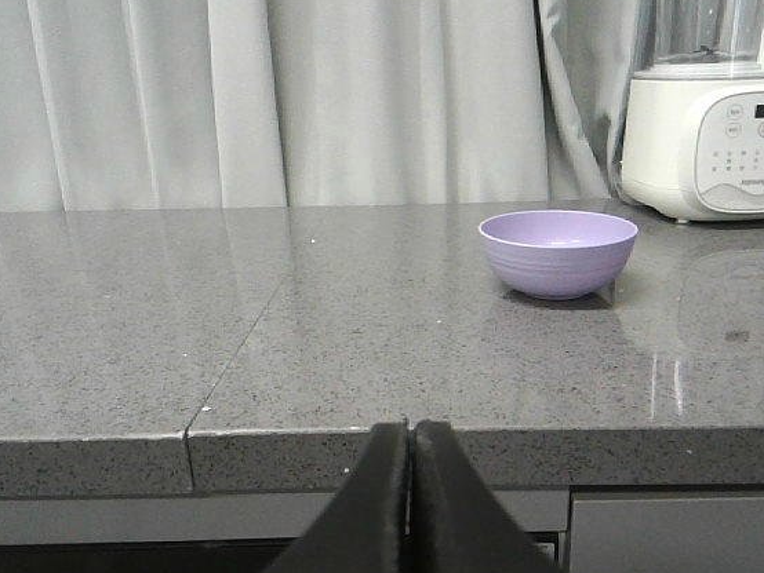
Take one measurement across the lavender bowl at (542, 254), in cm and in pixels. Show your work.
Actual size ≈ 11.4 cm
Endpoints: (487, 254), (629, 254)
Size in the image = 629 − 487 = 142 px
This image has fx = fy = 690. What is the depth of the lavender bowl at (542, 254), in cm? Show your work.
Depth = focal length × actual size ÷ size in the image = 690 × 11.4 ÷ 142 = 55.4 cm
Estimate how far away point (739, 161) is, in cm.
77.2
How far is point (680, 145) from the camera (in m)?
0.788
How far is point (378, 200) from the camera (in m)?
1.013
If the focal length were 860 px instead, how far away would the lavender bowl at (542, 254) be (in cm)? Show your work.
Depth = focal length × actual size ÷ size in the image = 860 × 11.4 ÷ 142 = 69.0 cm
